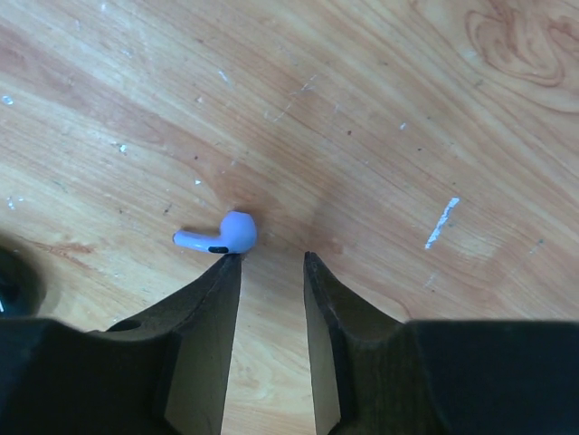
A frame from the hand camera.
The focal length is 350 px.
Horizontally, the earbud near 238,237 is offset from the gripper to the left.
